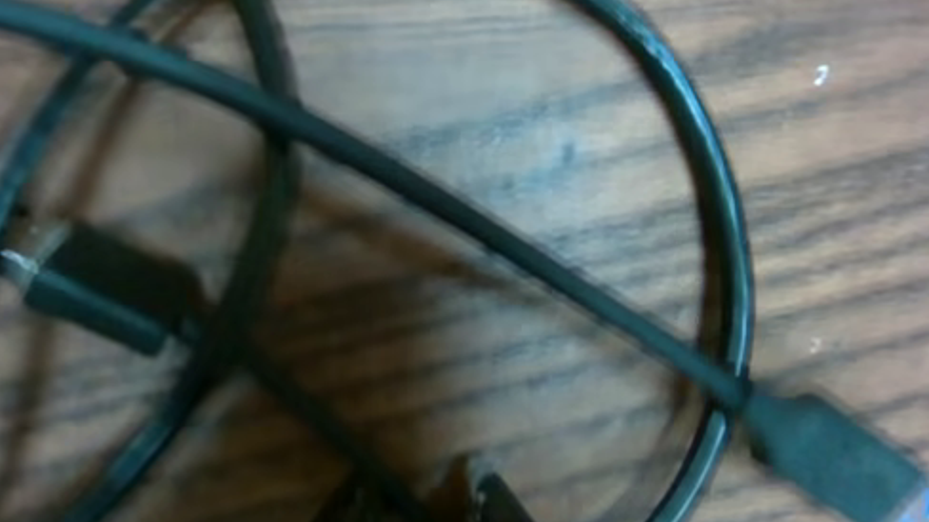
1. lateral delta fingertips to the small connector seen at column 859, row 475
Close to 0.064 m right.
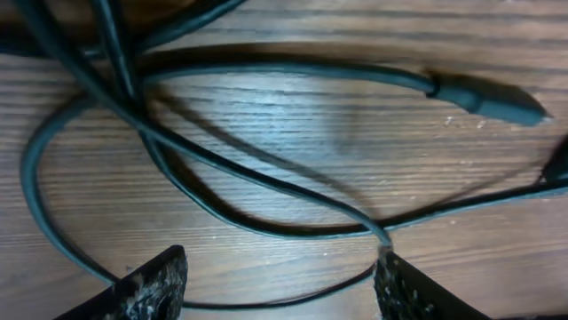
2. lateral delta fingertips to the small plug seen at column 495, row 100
Close to 0.057 m right.
